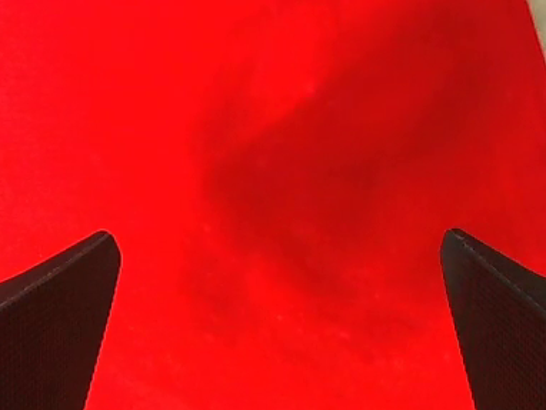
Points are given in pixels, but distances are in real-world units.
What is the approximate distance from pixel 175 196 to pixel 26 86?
7.0 cm

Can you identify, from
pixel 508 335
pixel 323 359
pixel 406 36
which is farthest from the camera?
pixel 323 359

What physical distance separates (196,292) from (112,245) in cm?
8.0

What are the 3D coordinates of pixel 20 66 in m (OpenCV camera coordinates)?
(-0.095, -0.052, 0.211)

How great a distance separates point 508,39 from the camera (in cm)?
16.6

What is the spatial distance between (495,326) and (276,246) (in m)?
0.11

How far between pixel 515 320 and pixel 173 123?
140mm

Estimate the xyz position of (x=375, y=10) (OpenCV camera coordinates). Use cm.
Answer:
(3.2, -6.2, 17.3)

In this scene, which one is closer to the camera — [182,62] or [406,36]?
[406,36]

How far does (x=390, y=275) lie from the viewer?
8.04 inches

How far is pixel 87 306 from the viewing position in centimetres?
13.3

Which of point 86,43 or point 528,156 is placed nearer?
point 528,156

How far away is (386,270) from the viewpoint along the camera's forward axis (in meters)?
0.20

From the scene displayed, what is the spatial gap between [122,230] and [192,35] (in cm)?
8.3

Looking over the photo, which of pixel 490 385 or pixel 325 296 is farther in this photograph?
pixel 325 296

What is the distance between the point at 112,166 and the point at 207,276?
5.6cm

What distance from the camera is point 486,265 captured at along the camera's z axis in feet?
0.38

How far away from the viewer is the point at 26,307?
104mm

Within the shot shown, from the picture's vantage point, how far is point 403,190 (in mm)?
192

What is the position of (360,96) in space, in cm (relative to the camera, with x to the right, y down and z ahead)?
(2.9, -3.6, 18.4)

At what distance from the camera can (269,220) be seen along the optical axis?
208mm

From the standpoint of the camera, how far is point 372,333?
21.4 cm

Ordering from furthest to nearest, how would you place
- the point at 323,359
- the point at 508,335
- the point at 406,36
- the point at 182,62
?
1. the point at 323,359
2. the point at 182,62
3. the point at 406,36
4. the point at 508,335
